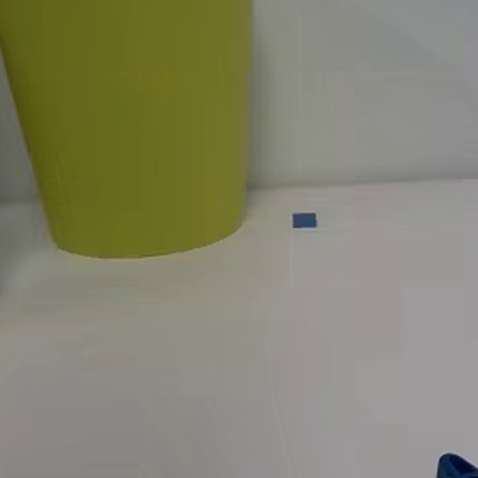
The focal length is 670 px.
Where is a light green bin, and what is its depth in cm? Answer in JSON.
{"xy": [127, 53], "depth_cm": 41.4}
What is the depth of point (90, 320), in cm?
38.6
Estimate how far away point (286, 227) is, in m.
0.52
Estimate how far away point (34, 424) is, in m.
0.29
